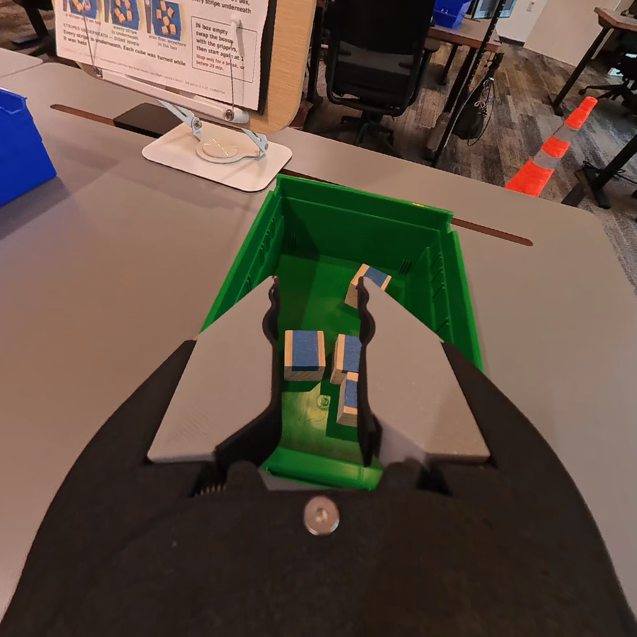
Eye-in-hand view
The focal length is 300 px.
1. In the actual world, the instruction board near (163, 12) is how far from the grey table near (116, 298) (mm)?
334mm
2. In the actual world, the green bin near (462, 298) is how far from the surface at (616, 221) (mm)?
2737mm
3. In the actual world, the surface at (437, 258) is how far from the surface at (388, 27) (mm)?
1748mm
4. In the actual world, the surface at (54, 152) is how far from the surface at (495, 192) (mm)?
783mm
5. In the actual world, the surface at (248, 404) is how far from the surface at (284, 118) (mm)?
398mm
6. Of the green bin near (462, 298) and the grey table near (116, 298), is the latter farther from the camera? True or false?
True
